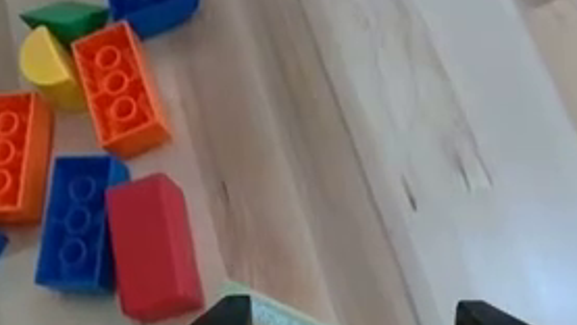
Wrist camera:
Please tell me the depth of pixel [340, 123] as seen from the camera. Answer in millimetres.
336

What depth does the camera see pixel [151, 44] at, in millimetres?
375

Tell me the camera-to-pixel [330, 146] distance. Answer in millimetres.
332

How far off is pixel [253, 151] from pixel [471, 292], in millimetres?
125

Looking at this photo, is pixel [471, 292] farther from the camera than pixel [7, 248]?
No

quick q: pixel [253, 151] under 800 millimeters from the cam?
Yes

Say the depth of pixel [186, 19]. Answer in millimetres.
376

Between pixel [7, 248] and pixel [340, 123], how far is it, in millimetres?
182

